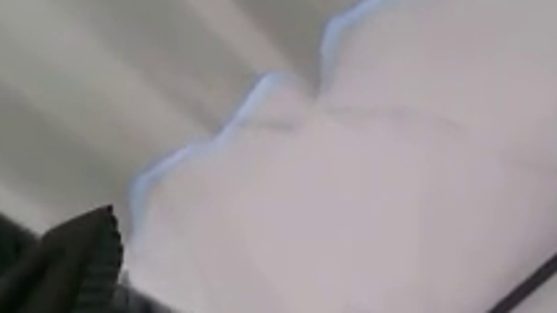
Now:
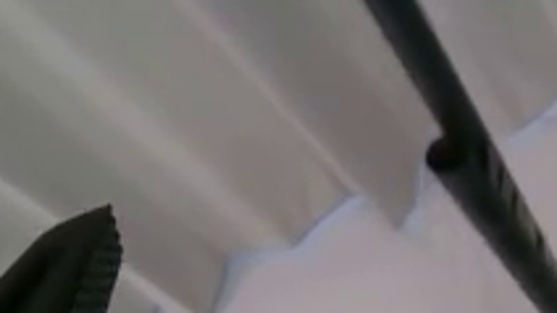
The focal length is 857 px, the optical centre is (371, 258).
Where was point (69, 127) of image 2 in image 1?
out of view
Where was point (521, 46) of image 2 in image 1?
[193, 58]
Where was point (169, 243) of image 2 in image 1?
out of view
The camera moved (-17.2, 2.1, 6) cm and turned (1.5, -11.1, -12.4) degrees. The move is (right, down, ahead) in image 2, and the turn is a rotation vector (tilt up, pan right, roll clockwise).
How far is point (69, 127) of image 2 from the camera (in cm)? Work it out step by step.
Match in image 1: out of view, so can't triangulate
Depth by eye ≈ 119.0 cm
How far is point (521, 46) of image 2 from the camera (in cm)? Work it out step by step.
Match in image 1: (193, 58)
Lens distortion: small
Corrected for the turn = (193, 58) rotated by (-1.5, 11.1, 12.4) degrees = (404, 69)
Parallax in x = 404 - 521 = -117 px
Pixels from centre = 404 - 371 = 33 px
Depth = (focal length * move right - pixels from centre * move ahead) / parallax = (857 * (-17.2) - 33 * 6) / (-117) = (-14740.4 - 198) / (-117) = -14938.4 / (-117) = 127.7 cm
